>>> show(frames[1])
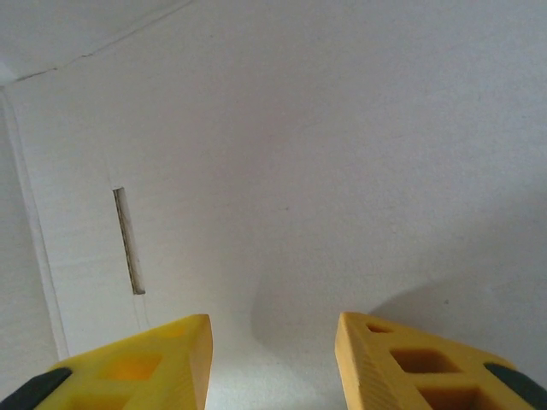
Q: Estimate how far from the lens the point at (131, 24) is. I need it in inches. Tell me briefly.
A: I'd estimate 4.5in.
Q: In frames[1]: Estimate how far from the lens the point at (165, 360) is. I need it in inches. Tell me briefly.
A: I'd say 2.6in.
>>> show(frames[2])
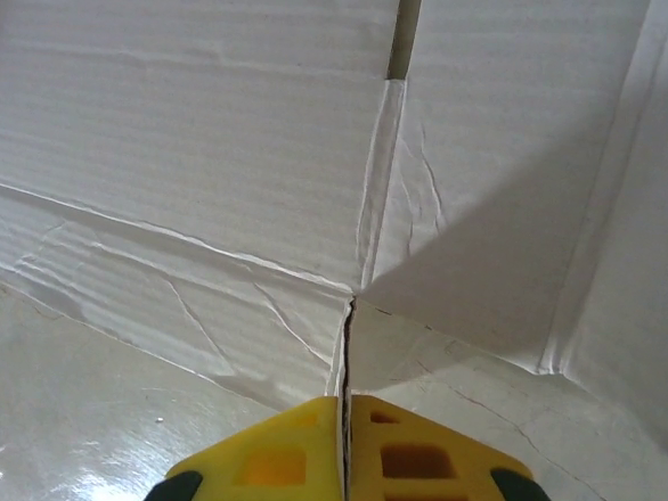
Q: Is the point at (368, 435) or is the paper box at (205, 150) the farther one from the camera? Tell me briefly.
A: The paper box at (205, 150) is more distant.
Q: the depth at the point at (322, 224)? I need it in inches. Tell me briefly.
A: Depth: 4.5in.
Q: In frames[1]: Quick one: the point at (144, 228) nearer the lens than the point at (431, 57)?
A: No
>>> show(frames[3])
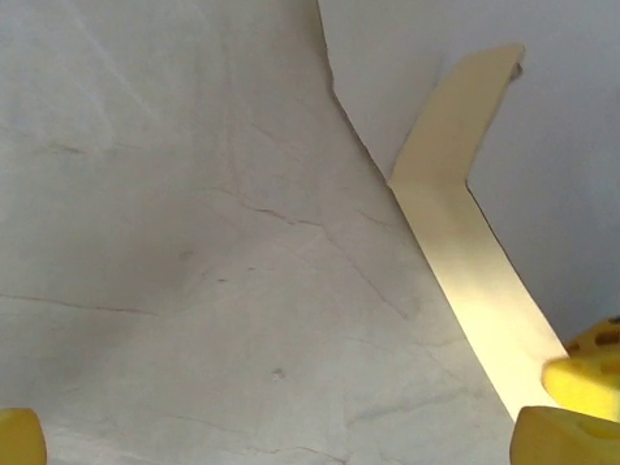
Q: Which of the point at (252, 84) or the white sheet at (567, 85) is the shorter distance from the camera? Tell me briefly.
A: The point at (252, 84) is closer to the camera.
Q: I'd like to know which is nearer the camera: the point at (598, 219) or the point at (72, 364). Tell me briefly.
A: the point at (72, 364)
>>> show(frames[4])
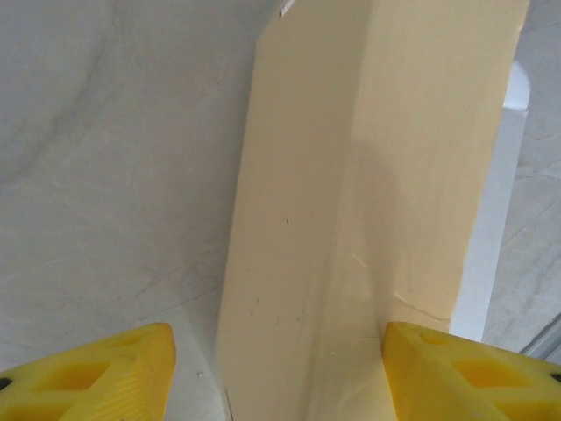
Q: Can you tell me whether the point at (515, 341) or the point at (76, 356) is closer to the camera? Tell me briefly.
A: The point at (76, 356) is closest.
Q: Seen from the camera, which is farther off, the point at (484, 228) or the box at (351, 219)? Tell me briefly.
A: The point at (484, 228).
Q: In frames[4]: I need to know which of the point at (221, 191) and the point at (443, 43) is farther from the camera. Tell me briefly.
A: The point at (221, 191) sits farther back.
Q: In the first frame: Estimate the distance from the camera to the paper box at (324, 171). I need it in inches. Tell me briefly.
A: 3.7in, roughly.
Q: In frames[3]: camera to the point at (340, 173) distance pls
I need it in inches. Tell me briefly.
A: About 8.0in.
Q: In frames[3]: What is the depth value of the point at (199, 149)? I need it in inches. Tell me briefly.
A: About 6.9in.
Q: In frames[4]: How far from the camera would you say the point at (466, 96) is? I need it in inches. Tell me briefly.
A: Roughly 3.7in.
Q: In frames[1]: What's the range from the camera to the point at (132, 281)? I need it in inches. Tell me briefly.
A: Approximately 5.0in.
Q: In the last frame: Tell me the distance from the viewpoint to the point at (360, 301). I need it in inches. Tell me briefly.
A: 3.7in from the camera.
